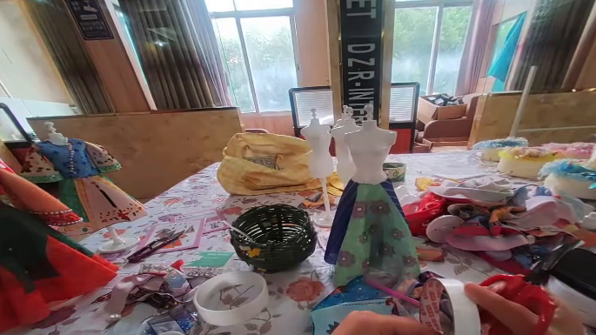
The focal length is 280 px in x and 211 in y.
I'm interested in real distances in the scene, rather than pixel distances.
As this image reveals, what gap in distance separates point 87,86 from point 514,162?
10.353ft

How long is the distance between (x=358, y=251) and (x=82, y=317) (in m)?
0.347

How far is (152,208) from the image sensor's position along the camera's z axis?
718 millimetres

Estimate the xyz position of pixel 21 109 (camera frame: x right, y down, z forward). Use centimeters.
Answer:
(-242.6, -62.0, 300.1)

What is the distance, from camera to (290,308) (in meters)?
0.287

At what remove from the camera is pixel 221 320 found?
0.911 ft

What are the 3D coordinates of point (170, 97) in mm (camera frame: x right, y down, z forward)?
(-1072, -749, 2794)

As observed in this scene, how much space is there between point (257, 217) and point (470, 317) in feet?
1.091

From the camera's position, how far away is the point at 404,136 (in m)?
3.134

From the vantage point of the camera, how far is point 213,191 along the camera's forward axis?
85.5 cm

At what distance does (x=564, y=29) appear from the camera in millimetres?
2235

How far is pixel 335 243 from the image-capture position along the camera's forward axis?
1.137 feet

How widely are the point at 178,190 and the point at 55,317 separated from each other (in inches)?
22.56

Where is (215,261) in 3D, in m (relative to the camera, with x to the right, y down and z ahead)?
(-0.121, 0.181, 0.390)

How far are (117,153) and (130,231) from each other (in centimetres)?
302.9

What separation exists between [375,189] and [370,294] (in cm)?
16.2

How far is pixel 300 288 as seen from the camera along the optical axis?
1.067 ft

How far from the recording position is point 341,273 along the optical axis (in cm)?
30.3
